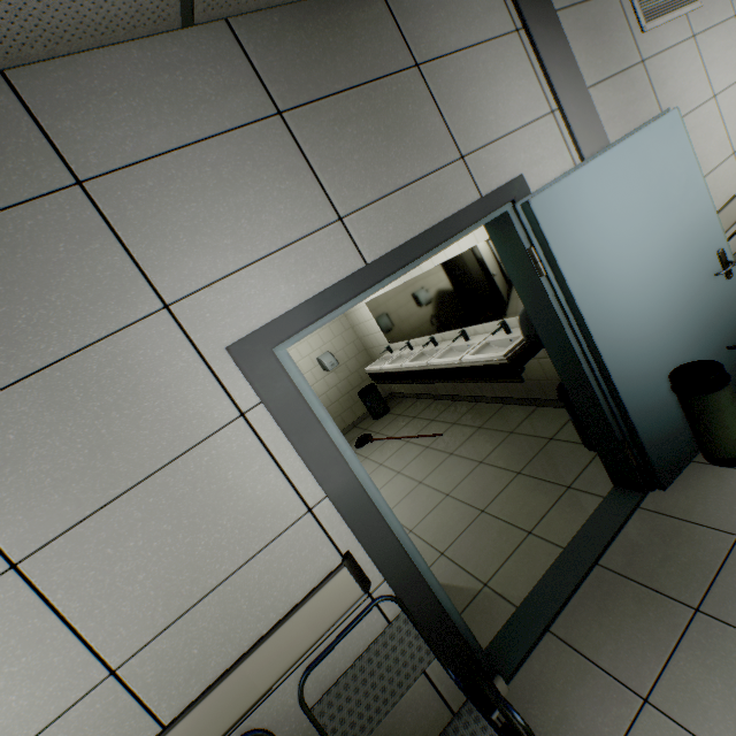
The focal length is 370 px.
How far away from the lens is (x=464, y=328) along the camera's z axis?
4395 mm

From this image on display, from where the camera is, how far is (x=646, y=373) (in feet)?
7.54

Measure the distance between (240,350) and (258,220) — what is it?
54 centimetres

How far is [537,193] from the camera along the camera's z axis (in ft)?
6.66

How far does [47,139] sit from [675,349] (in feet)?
11.0

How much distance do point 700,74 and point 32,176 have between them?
447 cm

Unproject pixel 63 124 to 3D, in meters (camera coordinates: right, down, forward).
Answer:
(-1.04, -0.83, 1.26)

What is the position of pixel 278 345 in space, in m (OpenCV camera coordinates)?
(-0.37, -0.09, 1.52)

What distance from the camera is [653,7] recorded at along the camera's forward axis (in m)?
2.68

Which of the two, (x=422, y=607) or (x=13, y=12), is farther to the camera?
(x=422, y=607)

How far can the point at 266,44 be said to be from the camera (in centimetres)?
155

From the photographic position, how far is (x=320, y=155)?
5.32ft

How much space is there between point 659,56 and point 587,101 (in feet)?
3.48

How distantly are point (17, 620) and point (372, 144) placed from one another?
223cm

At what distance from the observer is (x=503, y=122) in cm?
206

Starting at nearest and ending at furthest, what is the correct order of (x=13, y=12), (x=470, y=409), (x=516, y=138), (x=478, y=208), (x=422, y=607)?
1. (x=13, y=12)
2. (x=422, y=607)
3. (x=478, y=208)
4. (x=516, y=138)
5. (x=470, y=409)

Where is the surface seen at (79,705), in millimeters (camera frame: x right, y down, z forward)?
(-946, 1109, 1209)

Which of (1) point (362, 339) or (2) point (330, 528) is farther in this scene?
(1) point (362, 339)

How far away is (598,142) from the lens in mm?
2344

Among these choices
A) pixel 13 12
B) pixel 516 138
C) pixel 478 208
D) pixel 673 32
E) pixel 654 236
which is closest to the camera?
pixel 13 12

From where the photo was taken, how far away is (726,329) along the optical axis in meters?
2.56

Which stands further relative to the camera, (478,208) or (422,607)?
(478,208)

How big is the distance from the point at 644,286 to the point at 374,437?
4.33 metres
